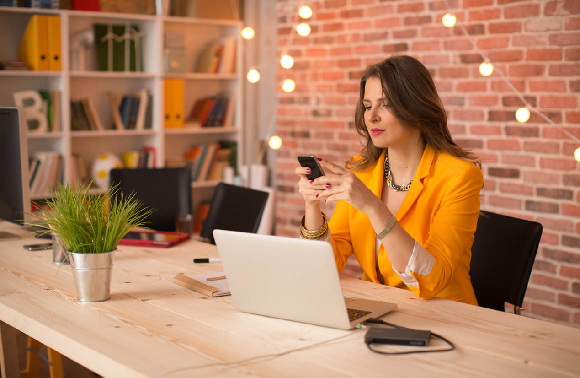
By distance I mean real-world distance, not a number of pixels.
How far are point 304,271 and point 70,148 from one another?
3.01m

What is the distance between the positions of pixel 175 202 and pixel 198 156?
1.43m

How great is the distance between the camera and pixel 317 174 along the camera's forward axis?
149 cm

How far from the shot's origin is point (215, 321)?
130cm

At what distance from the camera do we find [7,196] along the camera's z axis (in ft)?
6.68

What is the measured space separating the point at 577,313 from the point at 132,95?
10.7ft

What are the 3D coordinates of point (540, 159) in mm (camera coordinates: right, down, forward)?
(1312, -152, 2836)

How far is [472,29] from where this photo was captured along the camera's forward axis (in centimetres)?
303

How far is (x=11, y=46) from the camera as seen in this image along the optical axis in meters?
3.63

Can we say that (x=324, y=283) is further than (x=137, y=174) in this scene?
No

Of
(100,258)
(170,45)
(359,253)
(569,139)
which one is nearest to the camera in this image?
(100,258)

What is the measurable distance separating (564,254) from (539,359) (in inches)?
75.0

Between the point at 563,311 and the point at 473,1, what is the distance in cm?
173

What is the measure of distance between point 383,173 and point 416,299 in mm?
563

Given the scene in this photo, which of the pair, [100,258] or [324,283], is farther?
[100,258]

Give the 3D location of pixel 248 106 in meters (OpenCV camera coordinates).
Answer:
(-0.35, -0.70, 4.57)

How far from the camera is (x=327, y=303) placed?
3.96 ft

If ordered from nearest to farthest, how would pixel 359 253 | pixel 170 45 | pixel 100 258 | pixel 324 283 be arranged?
pixel 324 283 → pixel 100 258 → pixel 359 253 → pixel 170 45

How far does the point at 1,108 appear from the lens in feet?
6.52

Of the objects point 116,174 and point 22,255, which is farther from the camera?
point 116,174

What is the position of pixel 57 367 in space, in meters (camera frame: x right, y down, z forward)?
(-0.90, 0.69, 2.11)

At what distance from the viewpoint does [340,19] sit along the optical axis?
145 inches

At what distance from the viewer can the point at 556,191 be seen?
279cm
